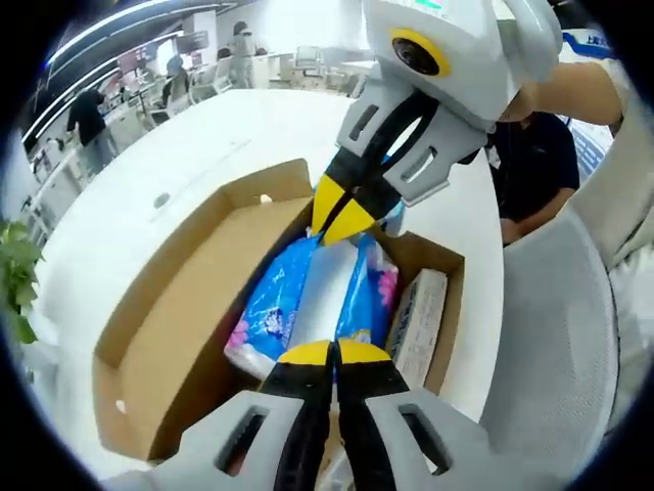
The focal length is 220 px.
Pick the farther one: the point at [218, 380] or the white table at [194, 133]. The white table at [194, 133].
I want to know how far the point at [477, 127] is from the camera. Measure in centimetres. Close to 8.0 centimetres.
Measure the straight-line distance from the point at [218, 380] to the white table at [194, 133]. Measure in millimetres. Looks like 652 millimetres.
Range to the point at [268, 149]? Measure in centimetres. 41.0 centimetres, roughly.
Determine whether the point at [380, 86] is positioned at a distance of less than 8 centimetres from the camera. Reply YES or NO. NO
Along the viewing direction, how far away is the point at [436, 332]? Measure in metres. 0.152 metres, roughly.
